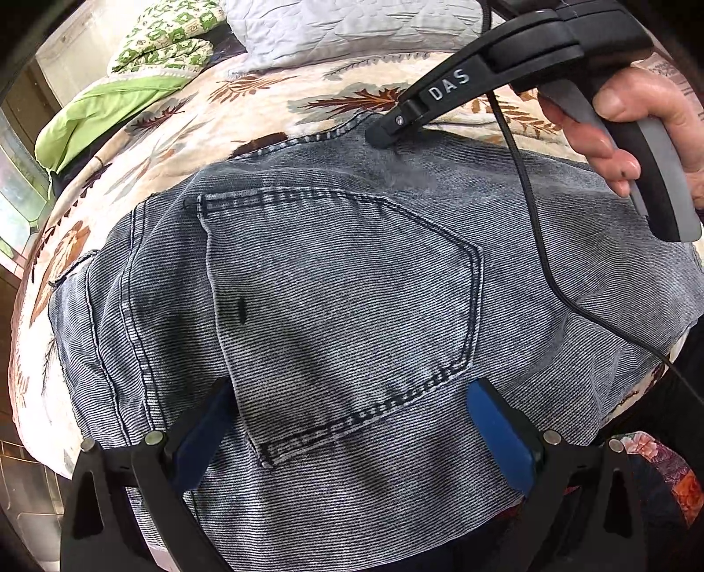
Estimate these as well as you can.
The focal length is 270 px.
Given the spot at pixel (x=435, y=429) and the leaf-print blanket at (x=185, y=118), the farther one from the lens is the leaf-print blanket at (x=185, y=118).
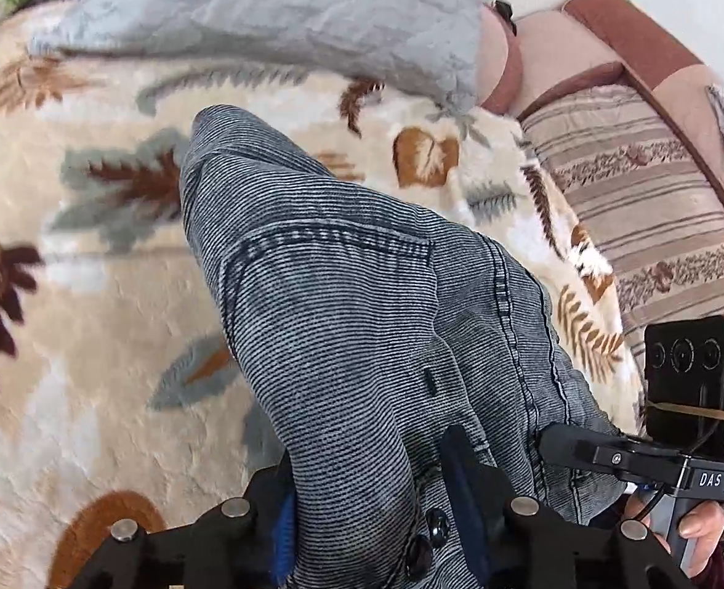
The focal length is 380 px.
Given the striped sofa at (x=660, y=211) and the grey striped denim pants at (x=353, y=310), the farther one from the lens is the striped sofa.
